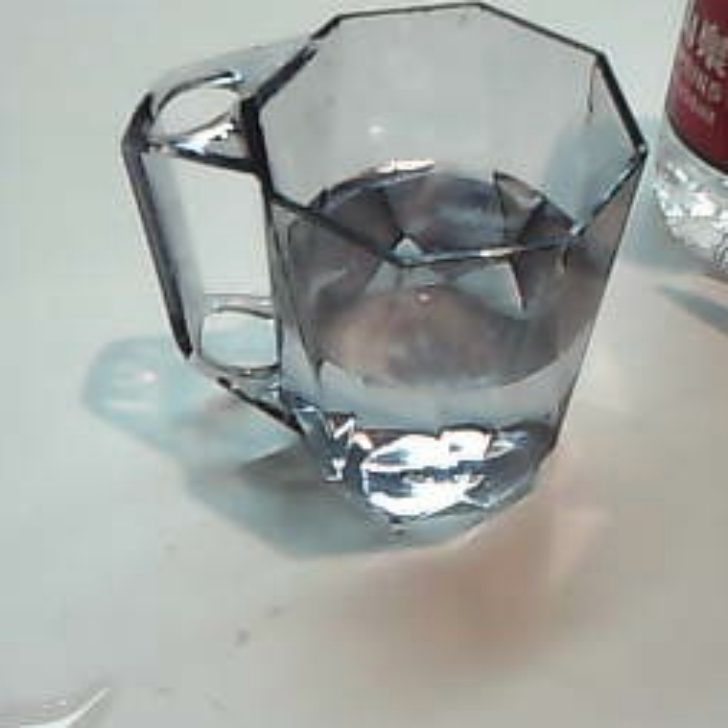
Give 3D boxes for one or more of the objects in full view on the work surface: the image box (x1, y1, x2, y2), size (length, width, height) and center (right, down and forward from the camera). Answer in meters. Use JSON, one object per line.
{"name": "clear glass mug", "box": [121, 3, 645, 529], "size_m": [0.101, 0.067, 0.101], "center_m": [0.004, -0.015, 0.297]}

